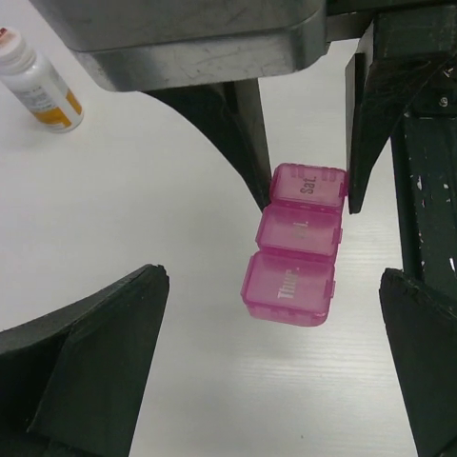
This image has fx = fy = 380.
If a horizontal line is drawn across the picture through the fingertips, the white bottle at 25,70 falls above it.
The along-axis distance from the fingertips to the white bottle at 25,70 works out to 10.6in.
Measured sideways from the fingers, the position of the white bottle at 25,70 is 9.5in to the left.
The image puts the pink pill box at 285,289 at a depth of 6.5in.
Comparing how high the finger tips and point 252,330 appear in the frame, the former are higher.
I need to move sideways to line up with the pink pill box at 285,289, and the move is 0.2in to the right.
